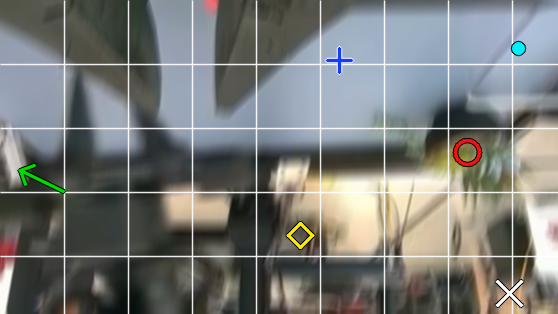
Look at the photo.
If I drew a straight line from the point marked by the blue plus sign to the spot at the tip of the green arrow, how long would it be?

about 49.7 cm

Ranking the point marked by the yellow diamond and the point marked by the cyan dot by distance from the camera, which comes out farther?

the point marked by the yellow diamond

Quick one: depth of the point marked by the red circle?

about 54.9 cm

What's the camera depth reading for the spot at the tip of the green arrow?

about 60.3 cm

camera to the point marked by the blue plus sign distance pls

about 48.2 cm

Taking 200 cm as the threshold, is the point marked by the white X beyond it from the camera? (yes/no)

yes

